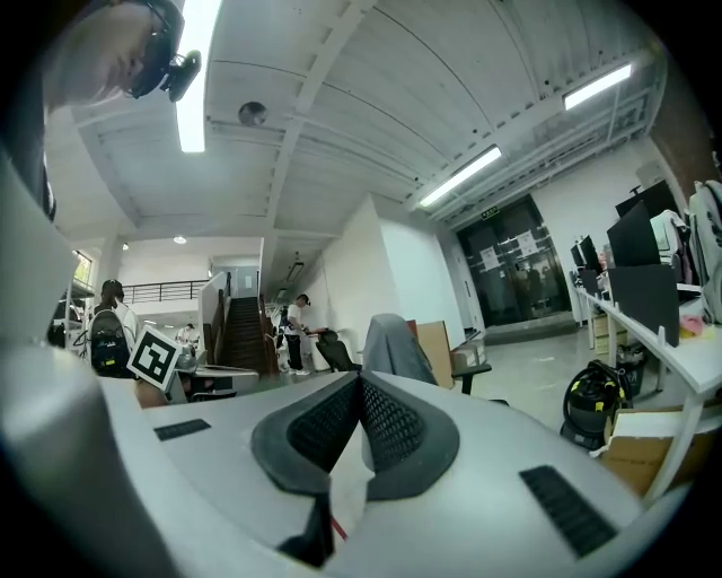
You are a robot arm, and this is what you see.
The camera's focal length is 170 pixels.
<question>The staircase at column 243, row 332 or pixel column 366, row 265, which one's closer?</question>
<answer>Pixel column 366, row 265</answer>
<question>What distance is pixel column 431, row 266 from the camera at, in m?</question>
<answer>About 2.638 m</answer>
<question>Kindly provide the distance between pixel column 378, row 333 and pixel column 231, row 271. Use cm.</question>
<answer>About 979.7 cm</answer>
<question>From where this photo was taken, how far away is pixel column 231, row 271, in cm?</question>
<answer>About 772.8 cm</answer>
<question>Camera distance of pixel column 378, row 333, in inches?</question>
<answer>About 28.8 in</answer>
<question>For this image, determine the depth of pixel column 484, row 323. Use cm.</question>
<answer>About 338.1 cm</answer>
